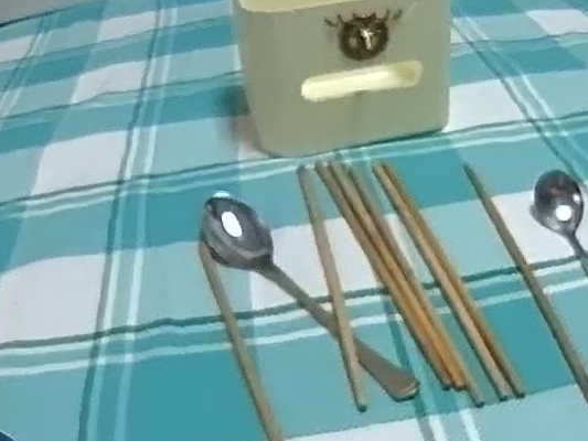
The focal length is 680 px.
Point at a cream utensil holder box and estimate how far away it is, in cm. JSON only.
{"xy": [342, 43], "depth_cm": 48.4}
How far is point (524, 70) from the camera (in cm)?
62.9
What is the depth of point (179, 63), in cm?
71.2
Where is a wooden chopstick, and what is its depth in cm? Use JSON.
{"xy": [250, 372], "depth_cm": 36.2}
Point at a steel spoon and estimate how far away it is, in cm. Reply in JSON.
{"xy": [557, 203], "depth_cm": 43.5}
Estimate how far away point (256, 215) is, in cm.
45.1
